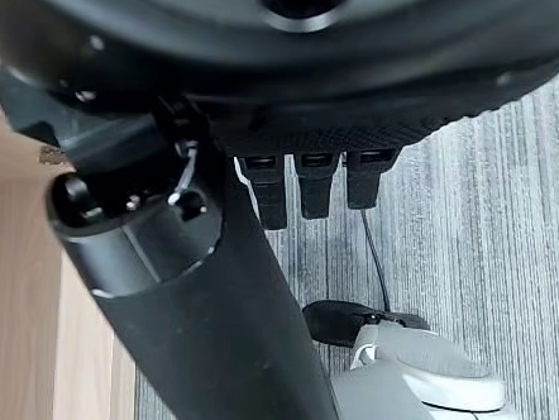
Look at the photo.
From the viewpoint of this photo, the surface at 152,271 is 6.1cm away.
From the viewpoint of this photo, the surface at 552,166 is 58.4cm away.
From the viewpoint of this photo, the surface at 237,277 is 6.9cm away.
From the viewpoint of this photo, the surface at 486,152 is 60.5cm away.
